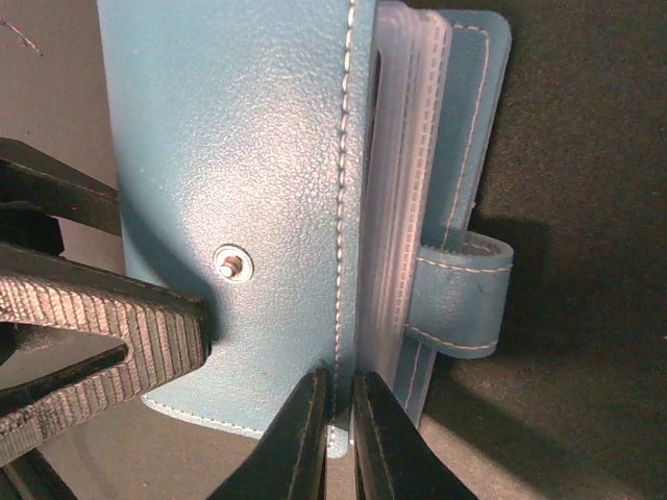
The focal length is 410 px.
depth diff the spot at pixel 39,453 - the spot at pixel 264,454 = 17.8 centimetres
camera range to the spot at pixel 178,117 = 7.9 centimetres
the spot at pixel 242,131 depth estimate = 7.5 centimetres
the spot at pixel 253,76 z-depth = 7.1 centimetres
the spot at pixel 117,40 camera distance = 7.9 centimetres
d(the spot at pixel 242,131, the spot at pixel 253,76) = 1.0 centimetres
